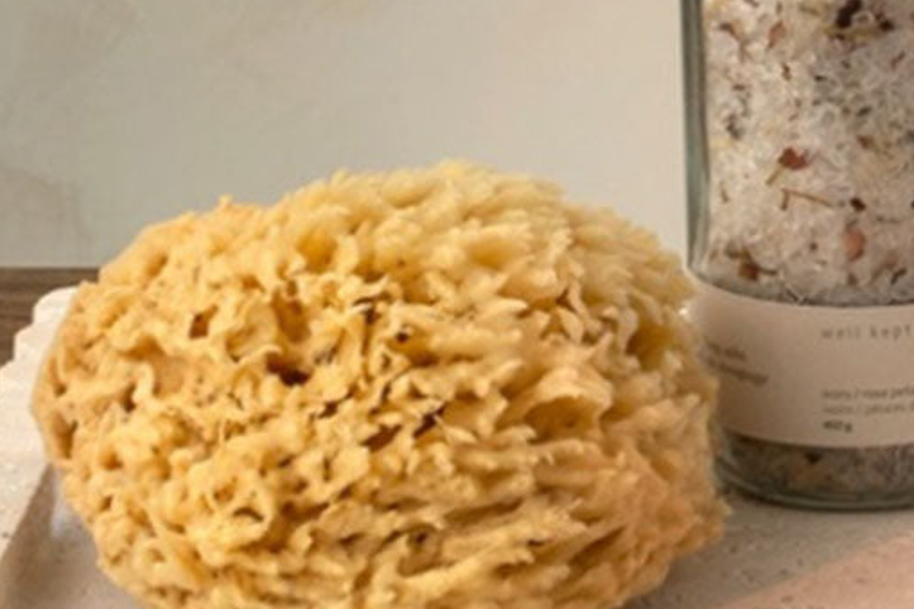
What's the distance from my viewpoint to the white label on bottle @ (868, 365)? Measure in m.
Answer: 0.999 m.
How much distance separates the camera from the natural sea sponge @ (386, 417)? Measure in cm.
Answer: 91.9 cm.
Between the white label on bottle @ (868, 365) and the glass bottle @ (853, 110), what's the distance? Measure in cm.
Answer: 4.6 cm.
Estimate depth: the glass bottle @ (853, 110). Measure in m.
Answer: 0.995 m.
